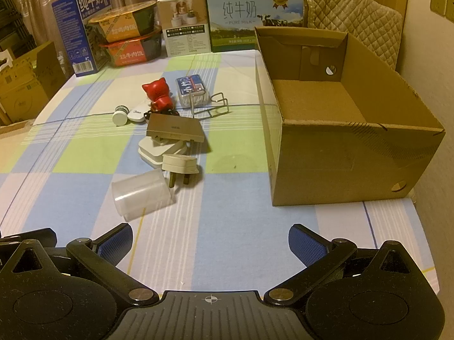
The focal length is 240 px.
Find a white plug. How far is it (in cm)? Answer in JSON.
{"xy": [179, 166], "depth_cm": 29.6}
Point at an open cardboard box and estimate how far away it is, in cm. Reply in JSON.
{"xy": [354, 151], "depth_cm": 20.5}
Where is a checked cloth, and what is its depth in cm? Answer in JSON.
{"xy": [83, 151], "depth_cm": 39.7}
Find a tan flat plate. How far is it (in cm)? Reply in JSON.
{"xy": [175, 131], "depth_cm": 34.0}
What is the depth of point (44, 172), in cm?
37.0
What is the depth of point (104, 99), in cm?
51.8
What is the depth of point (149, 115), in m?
0.41
